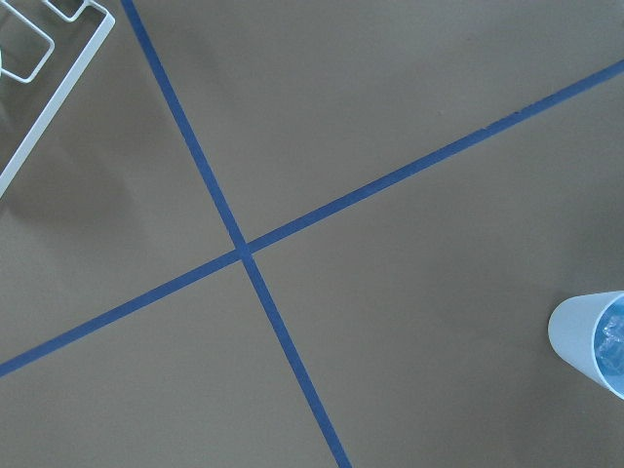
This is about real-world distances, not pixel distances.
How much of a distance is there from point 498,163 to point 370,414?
9.48 inches

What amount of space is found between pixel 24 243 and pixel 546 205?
17.90 inches

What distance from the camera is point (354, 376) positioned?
382 millimetres

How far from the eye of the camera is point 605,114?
0.392m

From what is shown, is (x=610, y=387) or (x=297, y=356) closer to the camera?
(x=610, y=387)

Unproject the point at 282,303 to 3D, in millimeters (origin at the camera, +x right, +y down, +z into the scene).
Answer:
(-26, 57, 388)

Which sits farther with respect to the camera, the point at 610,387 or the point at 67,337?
the point at 67,337

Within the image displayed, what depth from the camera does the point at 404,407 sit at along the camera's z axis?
0.379 meters

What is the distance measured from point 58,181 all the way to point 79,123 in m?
0.055

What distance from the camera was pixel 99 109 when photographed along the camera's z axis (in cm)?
40.4

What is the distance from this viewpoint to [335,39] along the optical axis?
404mm

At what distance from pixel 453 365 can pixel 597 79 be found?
0.914 feet

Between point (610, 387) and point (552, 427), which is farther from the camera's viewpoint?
point (552, 427)

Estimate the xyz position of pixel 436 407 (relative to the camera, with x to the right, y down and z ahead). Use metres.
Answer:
(0.103, 0.142, 0.378)

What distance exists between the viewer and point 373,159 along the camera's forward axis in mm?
395

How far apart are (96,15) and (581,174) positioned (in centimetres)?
44.8

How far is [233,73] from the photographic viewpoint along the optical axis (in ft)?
1.327

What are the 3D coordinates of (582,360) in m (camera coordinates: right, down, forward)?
(0.194, 0.089, 0.325)

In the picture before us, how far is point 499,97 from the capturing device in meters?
0.396

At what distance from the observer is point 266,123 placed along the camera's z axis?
40.0 cm

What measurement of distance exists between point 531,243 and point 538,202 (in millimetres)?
36
